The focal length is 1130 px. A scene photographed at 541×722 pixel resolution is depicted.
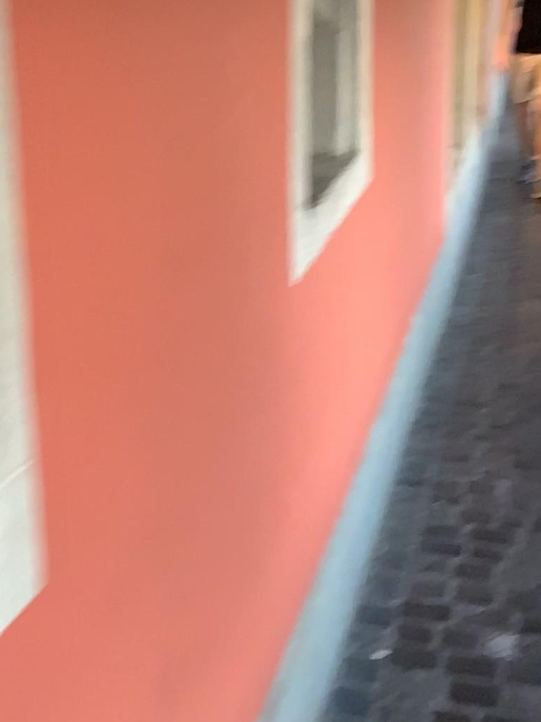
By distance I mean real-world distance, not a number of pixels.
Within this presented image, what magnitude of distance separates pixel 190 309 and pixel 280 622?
32.6 inches

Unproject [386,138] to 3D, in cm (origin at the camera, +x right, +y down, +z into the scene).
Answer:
(35, -66, 334)

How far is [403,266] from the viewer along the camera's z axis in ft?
11.5

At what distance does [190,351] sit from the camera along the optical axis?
1.31 m

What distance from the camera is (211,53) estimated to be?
1.28m

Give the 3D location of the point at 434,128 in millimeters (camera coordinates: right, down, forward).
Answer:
(569, -803, 3861)

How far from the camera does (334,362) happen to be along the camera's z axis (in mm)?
2305

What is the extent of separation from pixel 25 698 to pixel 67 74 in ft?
1.70

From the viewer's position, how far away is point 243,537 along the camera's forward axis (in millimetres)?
1653

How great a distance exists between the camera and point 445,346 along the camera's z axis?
431 cm

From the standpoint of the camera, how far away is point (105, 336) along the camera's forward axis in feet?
3.48

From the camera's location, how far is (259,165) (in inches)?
60.4

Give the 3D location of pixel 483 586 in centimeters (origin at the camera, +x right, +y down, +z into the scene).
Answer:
(49, 52, 266)

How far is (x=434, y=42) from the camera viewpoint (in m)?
3.61
